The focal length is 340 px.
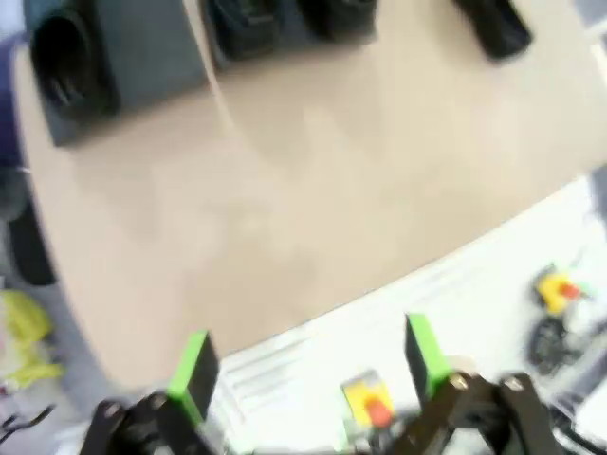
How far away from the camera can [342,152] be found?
0.458m

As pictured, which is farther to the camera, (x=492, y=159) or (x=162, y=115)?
(x=492, y=159)

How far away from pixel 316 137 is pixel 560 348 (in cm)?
78.5

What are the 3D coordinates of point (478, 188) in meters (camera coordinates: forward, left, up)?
(0.496, -0.267, 0.071)

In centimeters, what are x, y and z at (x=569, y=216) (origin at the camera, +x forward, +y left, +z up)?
(69.7, -66.1, 4.2)

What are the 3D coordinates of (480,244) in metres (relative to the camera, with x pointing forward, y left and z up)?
(0.652, -0.354, -0.022)

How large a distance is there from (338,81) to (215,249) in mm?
285

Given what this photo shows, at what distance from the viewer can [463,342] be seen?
0.657 m

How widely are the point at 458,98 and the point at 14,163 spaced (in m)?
1.148

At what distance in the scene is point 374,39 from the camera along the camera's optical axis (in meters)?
0.459

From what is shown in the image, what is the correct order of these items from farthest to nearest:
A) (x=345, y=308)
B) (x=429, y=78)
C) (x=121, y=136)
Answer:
1. (x=345, y=308)
2. (x=429, y=78)
3. (x=121, y=136)

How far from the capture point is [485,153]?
0.496 meters

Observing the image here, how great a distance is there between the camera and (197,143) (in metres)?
0.427

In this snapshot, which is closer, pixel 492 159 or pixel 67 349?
pixel 492 159

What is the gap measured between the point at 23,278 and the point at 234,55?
0.996 metres

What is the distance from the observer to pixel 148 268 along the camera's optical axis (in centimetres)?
42.1

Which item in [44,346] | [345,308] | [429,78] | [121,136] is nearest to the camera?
[121,136]

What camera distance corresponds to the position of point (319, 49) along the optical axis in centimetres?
44.8

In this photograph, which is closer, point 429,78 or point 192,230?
point 192,230

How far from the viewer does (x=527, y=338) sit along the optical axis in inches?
27.06

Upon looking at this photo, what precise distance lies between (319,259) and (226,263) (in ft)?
0.402

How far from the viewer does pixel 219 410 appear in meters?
0.582

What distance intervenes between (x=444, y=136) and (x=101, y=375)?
1.577m
